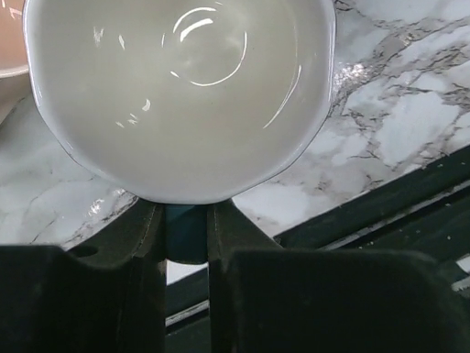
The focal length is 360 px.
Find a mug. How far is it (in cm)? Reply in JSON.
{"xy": [180, 34], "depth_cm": 11.0}
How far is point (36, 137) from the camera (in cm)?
23.1
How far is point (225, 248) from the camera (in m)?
0.08
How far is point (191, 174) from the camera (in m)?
0.11
